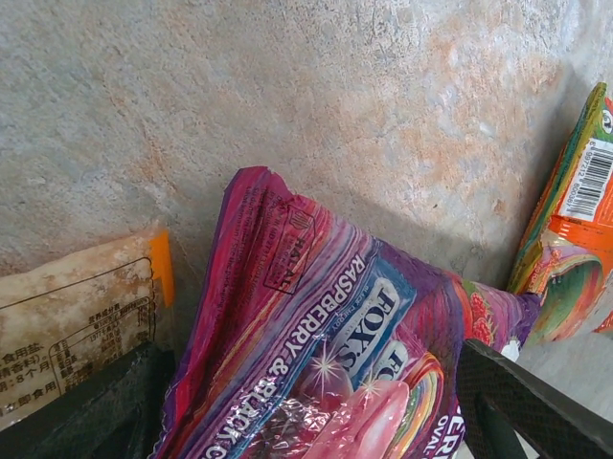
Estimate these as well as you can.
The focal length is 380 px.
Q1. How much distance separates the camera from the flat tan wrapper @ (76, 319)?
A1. Close to 8.4 centimetres.

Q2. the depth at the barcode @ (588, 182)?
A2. Estimated at 17.1 centimetres.

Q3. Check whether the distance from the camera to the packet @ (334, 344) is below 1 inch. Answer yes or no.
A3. no

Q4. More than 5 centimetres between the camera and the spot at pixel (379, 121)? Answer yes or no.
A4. yes

